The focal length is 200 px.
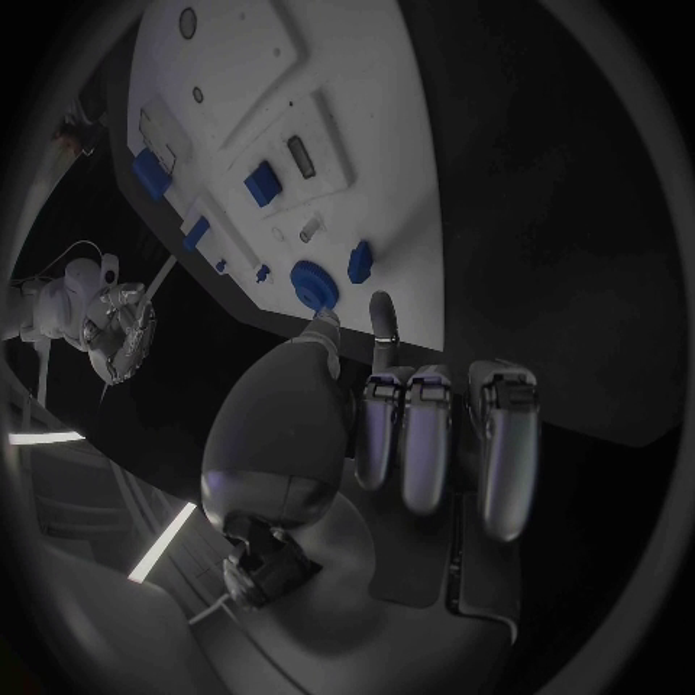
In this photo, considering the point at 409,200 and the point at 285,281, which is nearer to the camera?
the point at 409,200

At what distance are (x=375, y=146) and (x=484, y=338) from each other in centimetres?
16.4

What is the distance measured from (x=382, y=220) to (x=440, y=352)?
15.1 centimetres

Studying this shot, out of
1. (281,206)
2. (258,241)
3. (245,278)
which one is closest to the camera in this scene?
(281,206)

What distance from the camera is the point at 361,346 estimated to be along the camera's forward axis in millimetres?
319

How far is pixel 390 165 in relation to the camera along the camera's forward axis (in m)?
0.092

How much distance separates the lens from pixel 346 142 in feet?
0.296

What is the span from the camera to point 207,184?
0.156 meters

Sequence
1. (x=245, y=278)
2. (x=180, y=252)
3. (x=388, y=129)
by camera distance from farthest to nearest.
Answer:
1. (x=180, y=252)
2. (x=245, y=278)
3. (x=388, y=129)

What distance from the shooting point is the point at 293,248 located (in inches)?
7.65

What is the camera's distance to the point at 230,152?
0.117 m

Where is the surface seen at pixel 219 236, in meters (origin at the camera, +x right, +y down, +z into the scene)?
(-0.173, -0.118, 0.210)

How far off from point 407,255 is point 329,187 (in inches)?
2.69

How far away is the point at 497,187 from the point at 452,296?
0.279 ft

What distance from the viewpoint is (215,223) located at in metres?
0.190

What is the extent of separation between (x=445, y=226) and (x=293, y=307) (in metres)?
0.265

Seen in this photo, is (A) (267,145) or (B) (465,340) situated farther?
(B) (465,340)

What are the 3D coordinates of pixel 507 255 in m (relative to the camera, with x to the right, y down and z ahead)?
(0.103, -0.048, 0.098)

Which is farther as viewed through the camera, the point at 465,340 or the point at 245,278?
the point at 245,278

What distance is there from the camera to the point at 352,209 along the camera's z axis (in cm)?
12.8

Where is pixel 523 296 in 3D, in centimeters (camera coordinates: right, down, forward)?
(12.9, -3.1, 11.0)

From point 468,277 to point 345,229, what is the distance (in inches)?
3.95

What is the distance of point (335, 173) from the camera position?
0.101 m
